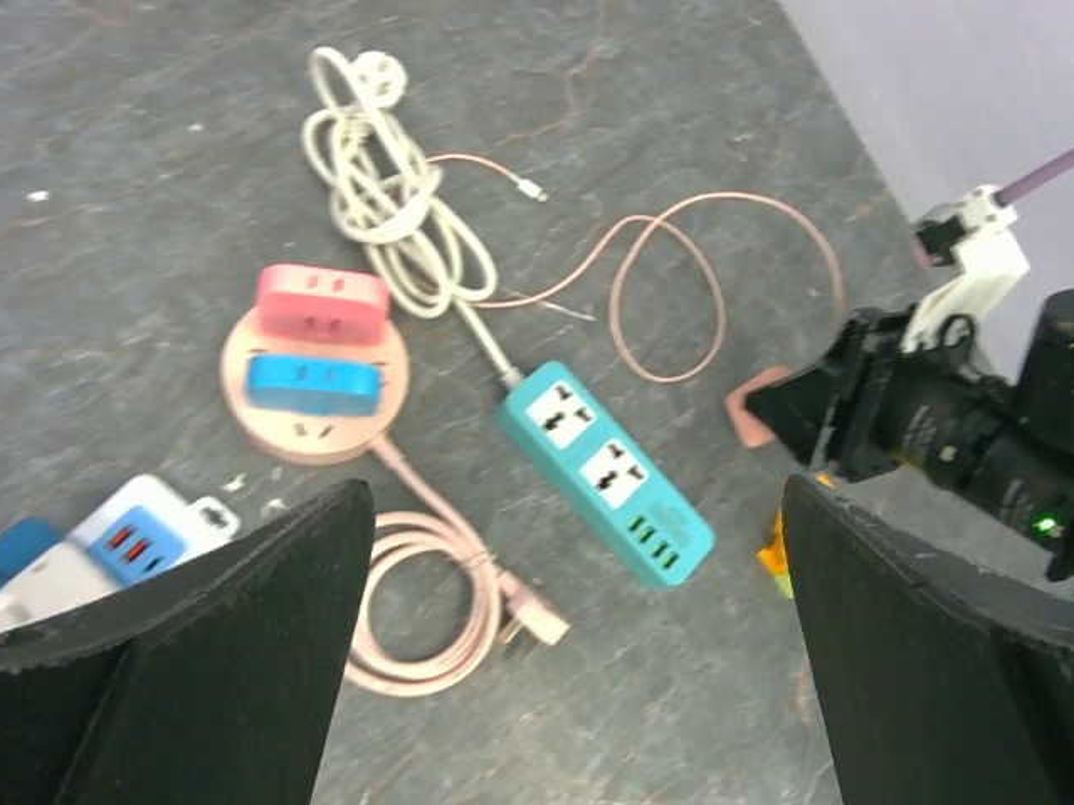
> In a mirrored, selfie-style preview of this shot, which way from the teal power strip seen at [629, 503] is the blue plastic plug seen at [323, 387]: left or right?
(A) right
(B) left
(A)
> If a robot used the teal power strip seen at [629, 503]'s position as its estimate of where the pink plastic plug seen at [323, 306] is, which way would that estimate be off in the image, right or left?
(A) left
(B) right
(B)
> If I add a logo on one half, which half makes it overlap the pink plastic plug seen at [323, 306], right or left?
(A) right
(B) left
(B)
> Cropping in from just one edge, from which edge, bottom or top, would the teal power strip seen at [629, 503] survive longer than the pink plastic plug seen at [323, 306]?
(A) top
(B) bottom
(A)
